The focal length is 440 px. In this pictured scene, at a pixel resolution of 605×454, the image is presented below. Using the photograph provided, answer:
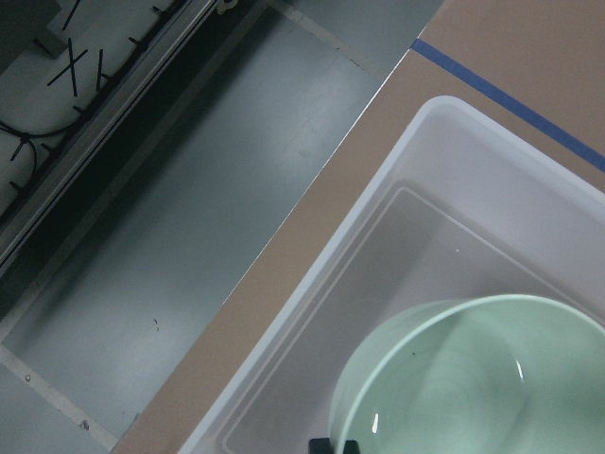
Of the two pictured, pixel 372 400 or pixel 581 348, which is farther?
pixel 372 400

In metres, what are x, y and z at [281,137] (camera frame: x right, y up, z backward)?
(-0.060, 0.252, -1.207)

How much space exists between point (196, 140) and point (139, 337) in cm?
54.2

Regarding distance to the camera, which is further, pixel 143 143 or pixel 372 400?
pixel 143 143

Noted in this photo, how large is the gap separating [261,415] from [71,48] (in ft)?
3.740

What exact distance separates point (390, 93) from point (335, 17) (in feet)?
3.507

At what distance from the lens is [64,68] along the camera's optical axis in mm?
1092

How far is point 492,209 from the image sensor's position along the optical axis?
0.283 meters

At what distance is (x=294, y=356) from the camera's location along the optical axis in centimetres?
28.8

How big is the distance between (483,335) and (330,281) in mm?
106

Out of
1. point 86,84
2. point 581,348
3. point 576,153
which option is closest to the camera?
point 581,348

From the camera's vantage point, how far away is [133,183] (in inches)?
46.88

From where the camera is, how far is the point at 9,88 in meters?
1.080

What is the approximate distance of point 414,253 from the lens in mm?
298

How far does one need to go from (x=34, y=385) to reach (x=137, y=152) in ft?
2.153

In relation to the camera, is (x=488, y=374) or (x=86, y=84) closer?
(x=488, y=374)

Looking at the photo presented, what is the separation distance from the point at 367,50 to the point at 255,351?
1208 millimetres

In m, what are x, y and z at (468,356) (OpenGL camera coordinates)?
(0.084, -0.065, -0.224)

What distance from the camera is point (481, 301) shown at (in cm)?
17.1

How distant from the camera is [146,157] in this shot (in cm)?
120.1

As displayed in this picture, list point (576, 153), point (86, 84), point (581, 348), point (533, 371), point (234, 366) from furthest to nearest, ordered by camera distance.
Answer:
point (86, 84), point (576, 153), point (234, 366), point (533, 371), point (581, 348)

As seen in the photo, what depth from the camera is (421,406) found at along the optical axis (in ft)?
0.747

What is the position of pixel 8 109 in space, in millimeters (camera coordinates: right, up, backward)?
(-723, 295, -1072)
